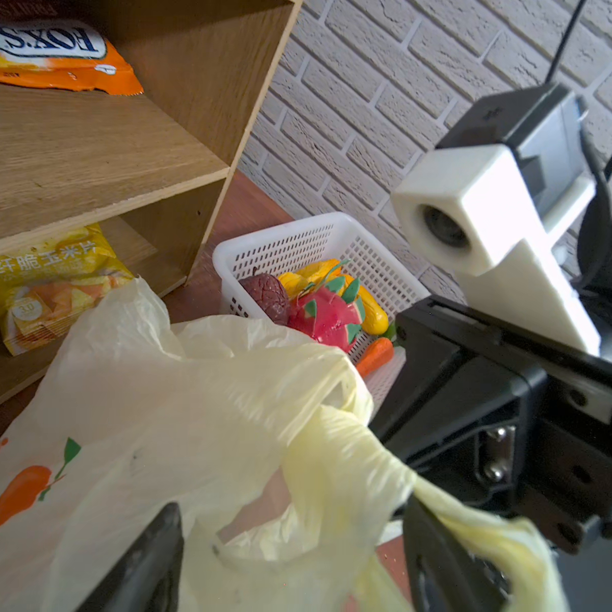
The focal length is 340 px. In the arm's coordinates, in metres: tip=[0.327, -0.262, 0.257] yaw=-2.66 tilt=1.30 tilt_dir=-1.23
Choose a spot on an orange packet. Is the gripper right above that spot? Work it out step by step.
Orange packet: pixel (54, 52)
Where the gripper would land: (211, 580)
Offset right in the image: about -0.198 m
Offset up in the image: about 0.319 m
Image right, in the arm's axes = (cos(yaw), sin(yaw)) = (cos(-2.66), sin(-2.66)) = (-0.886, -0.463)
Image up, in the arm's axes = (-sin(yaw), cos(yaw)) = (0.463, -0.886)
Move = offset right * image right + offset up * image up = -0.198 * (-0.886, -0.463) + 0.319 * (0.463, -0.886) = (0.323, -0.191) m
New position = tip + move = (0.327, -0.262) + (0.323, -0.191) = (0.650, -0.453) m
Distance to move = sqrt(0.323^2 + (-0.191)^2) = 0.375 m
Lined up (within 0.02 m)? 0.375 >= 0.02, so no
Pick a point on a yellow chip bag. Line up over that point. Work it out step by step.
Yellow chip bag: pixel (36, 285)
Where the gripper would land: (211, 580)
Offset right in the image: about -0.164 m
Offset up in the image: about 0.215 m
Image right, in the arm's axes = (cos(yaw), sin(yaw)) = (cos(-2.66), sin(-2.66)) = (-0.886, -0.463)
Image up, in the arm's axes = (-sin(yaw), cos(yaw)) = (0.463, -0.886)
Move = offset right * image right + offset up * image up = -0.164 * (-0.886, -0.463) + 0.215 * (0.463, -0.886) = (0.245, -0.115) m
New position = tip + move = (0.327, -0.262) + (0.245, -0.115) = (0.572, -0.377) m
Distance to move = sqrt(0.245^2 + (-0.115)^2) = 0.271 m
Already lined up (within 0.02 m)? 0.271 >= 0.02, so no
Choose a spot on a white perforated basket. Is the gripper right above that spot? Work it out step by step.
White perforated basket: pixel (278, 249)
Where the gripper would land: (211, 580)
Offset right in the image: about 0.059 m
Offset up in the image: about 0.378 m
Image right, in the arm's axes = (cos(yaw), sin(yaw)) = (cos(-2.66), sin(-2.66)) = (-0.886, -0.463)
Image up, in the arm's axes = (-sin(yaw), cos(yaw)) = (0.463, -0.886)
Move = offset right * image right + offset up * image up = 0.059 * (-0.886, -0.463) + 0.378 * (0.463, -0.886) = (0.123, -0.362) m
New position = tip + move = (0.327, -0.262) + (0.123, -0.362) = (0.450, -0.624) m
Distance to move = sqrt(0.123^2 + (-0.362)^2) = 0.382 m
Lined up (within 0.02 m)? 0.382 >= 0.02, so no
